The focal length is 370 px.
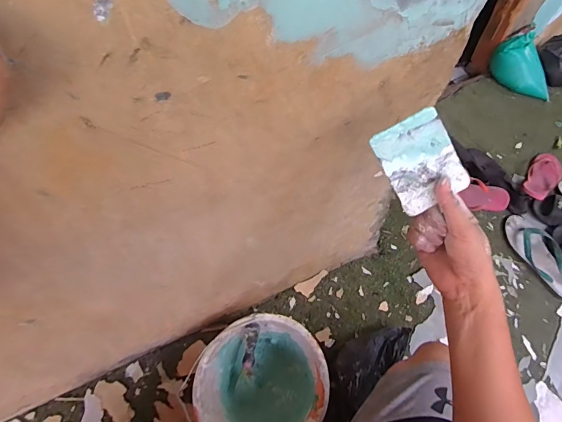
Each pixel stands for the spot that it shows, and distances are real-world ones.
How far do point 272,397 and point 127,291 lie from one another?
1.412ft

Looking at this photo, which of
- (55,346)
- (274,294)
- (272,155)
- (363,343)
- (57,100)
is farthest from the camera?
(274,294)

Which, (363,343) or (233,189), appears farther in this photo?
(363,343)

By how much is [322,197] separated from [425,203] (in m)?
0.26

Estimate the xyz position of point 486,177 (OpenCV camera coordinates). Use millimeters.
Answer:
(642, -105, 1091)

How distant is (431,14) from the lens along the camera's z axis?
15.75 inches

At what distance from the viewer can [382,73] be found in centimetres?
44.8

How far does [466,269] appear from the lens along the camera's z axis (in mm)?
398

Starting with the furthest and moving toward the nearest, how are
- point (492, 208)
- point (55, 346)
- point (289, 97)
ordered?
point (492, 208), point (55, 346), point (289, 97)

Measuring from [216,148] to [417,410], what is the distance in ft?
1.60

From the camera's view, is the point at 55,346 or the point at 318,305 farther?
the point at 318,305

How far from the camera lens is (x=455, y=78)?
150.6 cm

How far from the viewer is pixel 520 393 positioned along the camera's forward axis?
0.38 metres

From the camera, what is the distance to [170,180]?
45.7 centimetres

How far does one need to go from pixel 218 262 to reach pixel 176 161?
301 mm

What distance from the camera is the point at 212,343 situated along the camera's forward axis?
0.79 meters

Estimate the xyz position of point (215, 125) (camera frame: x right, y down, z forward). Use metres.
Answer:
(-0.070, -0.095, 0.407)

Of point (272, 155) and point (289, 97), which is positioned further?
point (272, 155)

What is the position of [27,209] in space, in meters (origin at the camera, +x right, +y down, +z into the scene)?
(-0.263, -0.004, 0.420)

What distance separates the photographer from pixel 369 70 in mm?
433

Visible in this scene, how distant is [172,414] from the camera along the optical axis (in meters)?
0.89

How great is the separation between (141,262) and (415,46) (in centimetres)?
49.5

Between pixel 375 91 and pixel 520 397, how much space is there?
38.1 cm
